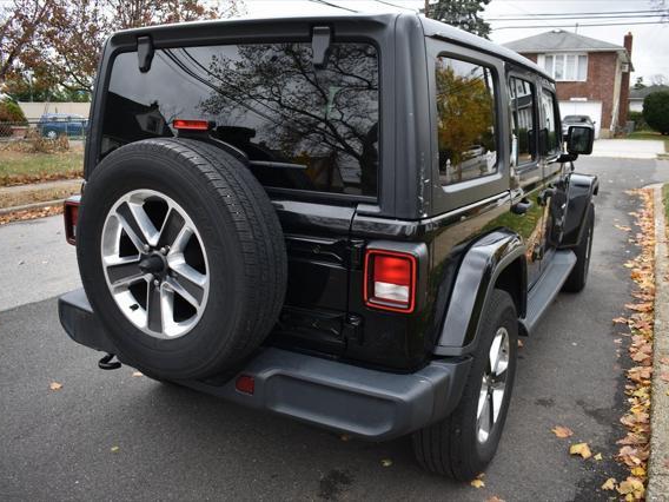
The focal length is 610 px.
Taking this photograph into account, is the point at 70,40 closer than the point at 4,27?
Yes

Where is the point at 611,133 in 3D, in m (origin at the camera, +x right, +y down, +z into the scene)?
(18.71, -7.91, 40.57)

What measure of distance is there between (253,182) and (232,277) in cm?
40

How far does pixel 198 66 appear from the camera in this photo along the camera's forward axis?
2736 mm

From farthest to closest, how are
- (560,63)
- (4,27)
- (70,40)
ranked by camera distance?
(560,63)
(4,27)
(70,40)

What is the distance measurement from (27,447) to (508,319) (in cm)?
256

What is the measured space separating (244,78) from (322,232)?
763 mm

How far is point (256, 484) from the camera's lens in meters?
2.89

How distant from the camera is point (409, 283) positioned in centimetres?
228

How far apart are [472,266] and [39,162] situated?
55.4 feet

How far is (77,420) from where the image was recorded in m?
3.50

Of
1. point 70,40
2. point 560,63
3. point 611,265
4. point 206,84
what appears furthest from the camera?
point 560,63

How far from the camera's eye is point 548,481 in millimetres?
2945

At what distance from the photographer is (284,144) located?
2.56 m

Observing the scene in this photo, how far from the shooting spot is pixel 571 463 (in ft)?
10.2

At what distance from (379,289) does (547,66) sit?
42.4m

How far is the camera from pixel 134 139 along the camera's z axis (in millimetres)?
2996

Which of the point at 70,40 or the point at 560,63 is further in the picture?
the point at 560,63

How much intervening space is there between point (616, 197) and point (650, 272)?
272 inches

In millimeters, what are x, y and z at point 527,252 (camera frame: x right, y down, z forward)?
(1206, 11, 3779)

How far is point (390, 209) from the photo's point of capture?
2.30 m

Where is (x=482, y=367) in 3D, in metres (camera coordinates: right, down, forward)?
(0.65, 0.51, 2.66)

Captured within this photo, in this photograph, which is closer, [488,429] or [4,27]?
[488,429]
